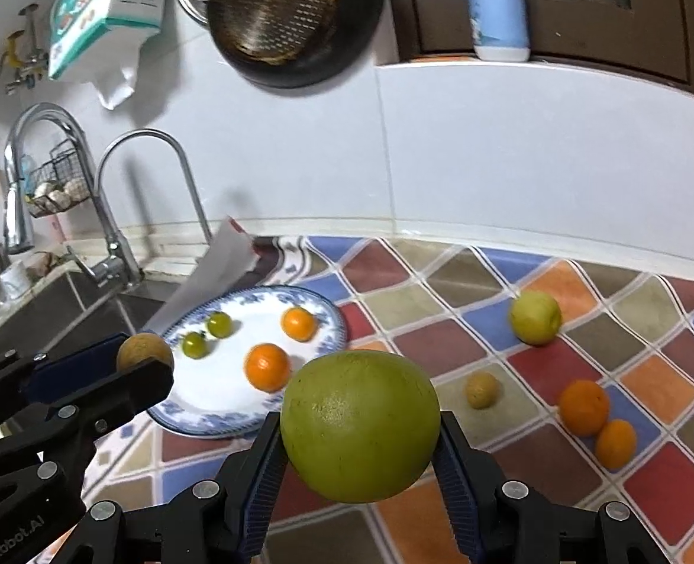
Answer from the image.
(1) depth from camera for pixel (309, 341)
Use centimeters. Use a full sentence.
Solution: From the viewpoint of this photo, pixel (309, 341) is 34.4 cm away.
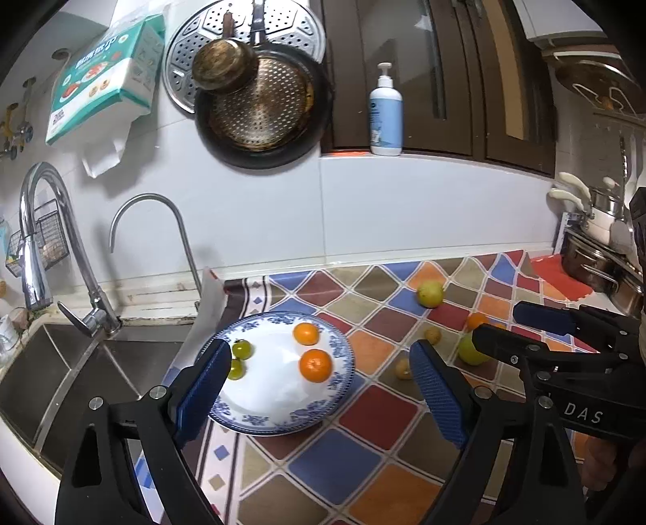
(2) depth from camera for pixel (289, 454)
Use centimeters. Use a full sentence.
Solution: From the viewpoint of this photo, pixel (289, 454) is 20.1 cm away.
